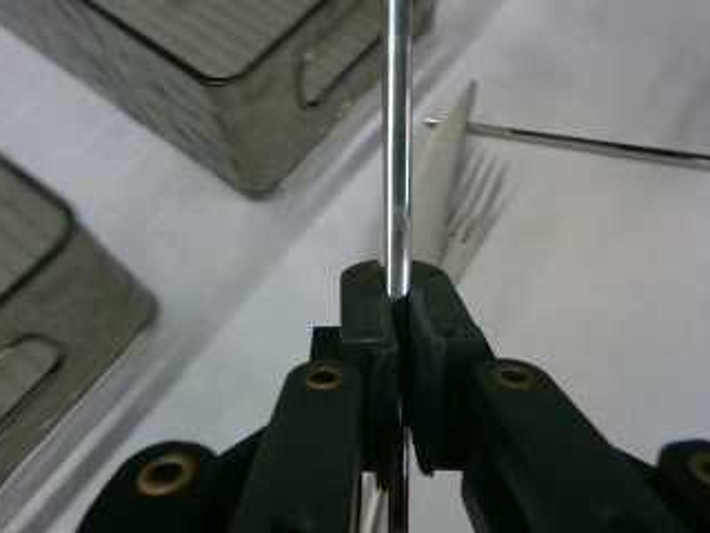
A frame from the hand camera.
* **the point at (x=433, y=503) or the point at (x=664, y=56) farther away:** the point at (x=664, y=56)
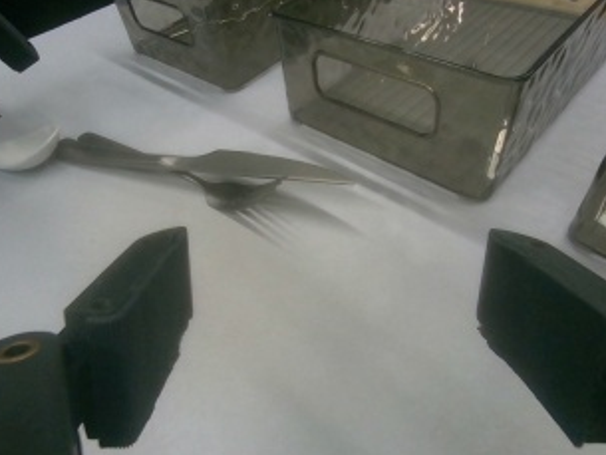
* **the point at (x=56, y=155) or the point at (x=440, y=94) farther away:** the point at (x=56, y=155)
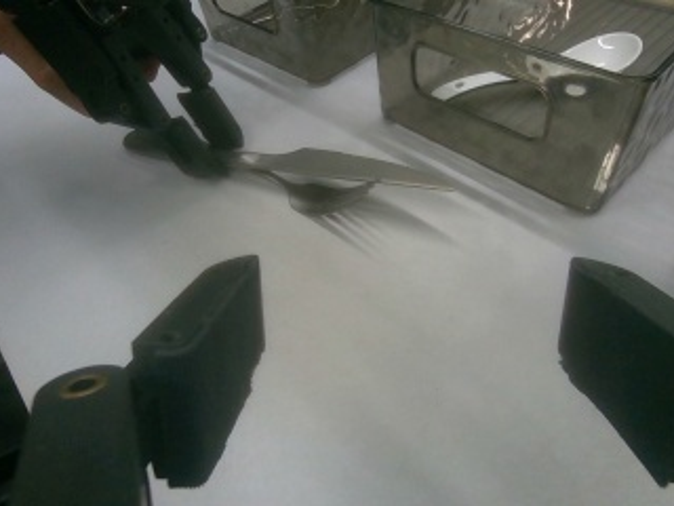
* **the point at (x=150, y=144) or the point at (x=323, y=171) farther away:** the point at (x=150, y=144)
